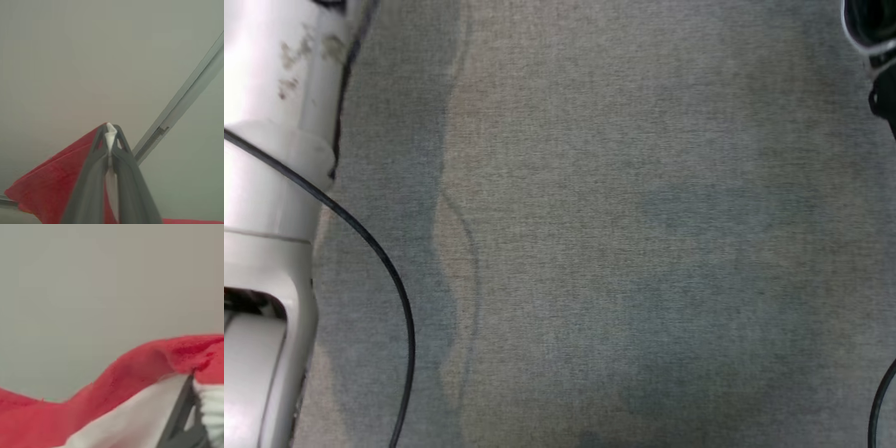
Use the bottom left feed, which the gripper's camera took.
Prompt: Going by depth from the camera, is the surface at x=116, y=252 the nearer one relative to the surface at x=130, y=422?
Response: Nope

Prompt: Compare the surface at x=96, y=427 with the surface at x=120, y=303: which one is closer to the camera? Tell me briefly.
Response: The surface at x=96, y=427 is in front.

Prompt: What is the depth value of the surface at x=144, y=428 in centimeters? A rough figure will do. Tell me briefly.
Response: Its depth is about 13 centimetres.

